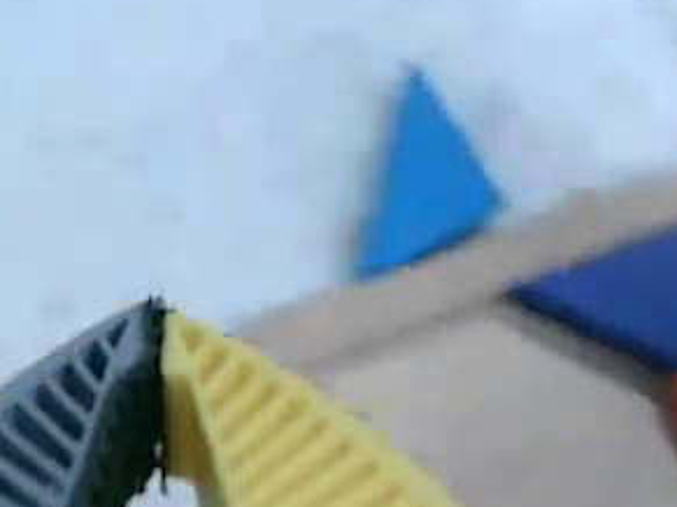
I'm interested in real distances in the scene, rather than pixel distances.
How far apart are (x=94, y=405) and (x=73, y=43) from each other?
0.134 metres

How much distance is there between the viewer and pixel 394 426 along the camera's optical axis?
20.7 centimetres

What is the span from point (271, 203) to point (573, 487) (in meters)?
0.079

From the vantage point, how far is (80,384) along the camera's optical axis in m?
0.111

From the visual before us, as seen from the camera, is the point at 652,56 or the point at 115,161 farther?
the point at 652,56

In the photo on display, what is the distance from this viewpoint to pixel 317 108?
0.224 metres

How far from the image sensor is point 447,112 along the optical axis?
0.715ft

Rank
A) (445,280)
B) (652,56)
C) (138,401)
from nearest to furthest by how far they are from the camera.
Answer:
(138,401)
(445,280)
(652,56)

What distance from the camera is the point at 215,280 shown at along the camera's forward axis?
0.212 meters

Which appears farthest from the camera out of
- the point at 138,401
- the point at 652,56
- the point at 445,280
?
the point at 652,56

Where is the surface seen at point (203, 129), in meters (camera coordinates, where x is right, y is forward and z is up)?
(-0.028, 0.220, 0.026)

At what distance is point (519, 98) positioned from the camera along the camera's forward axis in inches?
9.09

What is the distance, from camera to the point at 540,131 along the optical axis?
0.752 feet

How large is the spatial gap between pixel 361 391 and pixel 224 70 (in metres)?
0.074

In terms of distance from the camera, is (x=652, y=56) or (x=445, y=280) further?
(x=652, y=56)

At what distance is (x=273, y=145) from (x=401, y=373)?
0.177 feet

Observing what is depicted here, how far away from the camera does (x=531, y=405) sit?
21.1 centimetres

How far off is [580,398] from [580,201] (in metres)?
0.041

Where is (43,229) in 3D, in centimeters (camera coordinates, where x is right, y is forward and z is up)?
(-6.0, 21.0, 0.5)

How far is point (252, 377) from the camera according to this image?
0.113 m

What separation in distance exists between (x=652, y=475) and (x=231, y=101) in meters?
0.110

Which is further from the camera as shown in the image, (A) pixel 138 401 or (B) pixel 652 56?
(B) pixel 652 56

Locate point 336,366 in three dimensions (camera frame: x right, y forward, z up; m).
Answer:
(-0.001, 0.205, -0.021)
